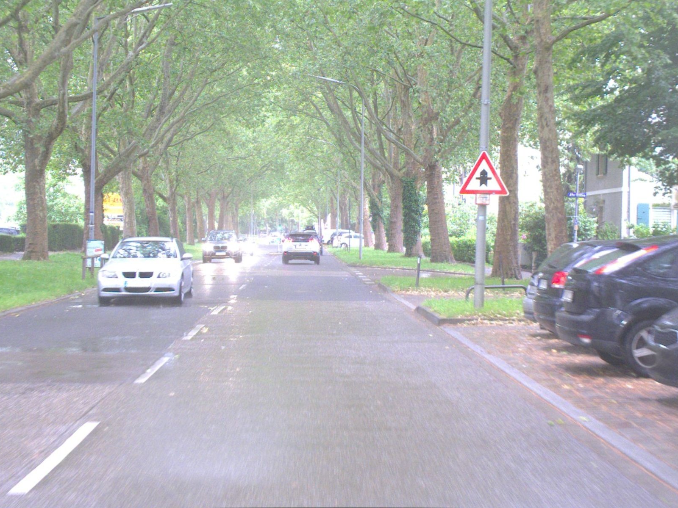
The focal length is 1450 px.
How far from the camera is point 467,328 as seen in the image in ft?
73.1

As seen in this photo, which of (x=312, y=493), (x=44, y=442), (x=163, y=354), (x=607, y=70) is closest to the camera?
(x=312, y=493)

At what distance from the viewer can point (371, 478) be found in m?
8.95

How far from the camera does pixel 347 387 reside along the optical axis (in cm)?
1402

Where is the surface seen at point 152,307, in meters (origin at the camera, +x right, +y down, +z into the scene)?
(-3.56, 1.01, 27.72)

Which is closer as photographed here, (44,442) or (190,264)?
(44,442)

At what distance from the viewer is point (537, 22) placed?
4201 centimetres

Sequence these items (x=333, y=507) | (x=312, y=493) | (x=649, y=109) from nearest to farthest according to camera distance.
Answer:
(x=333, y=507) → (x=312, y=493) → (x=649, y=109)

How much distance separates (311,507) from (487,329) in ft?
47.3

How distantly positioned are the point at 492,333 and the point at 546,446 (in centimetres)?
1049

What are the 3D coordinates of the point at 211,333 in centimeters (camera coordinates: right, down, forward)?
(-181, 113, 2069)

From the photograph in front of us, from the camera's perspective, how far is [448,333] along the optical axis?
21.6 meters

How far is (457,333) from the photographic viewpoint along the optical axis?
21.5 m

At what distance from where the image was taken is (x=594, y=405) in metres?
12.6

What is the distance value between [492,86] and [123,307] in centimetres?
3726

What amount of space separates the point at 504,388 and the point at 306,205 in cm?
1043

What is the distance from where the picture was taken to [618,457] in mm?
9981

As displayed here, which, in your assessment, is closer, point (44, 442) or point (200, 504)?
point (200, 504)

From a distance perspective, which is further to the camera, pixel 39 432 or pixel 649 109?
pixel 649 109

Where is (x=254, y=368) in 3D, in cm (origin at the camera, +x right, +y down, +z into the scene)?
(-92, 124, 1581)

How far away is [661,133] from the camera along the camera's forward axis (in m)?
41.7

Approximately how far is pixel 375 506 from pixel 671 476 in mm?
2061

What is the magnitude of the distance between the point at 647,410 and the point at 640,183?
5716 centimetres
